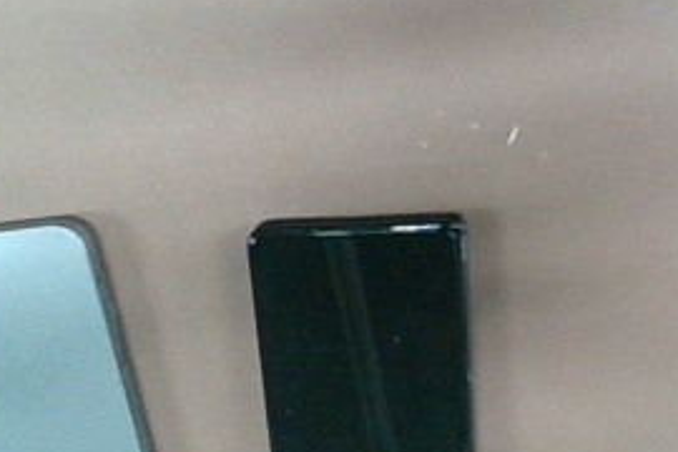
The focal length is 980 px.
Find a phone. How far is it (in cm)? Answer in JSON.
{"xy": [367, 415], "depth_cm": 33.4}
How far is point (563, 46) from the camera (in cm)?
30.3
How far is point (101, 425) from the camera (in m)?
0.341
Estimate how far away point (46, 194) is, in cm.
32.2
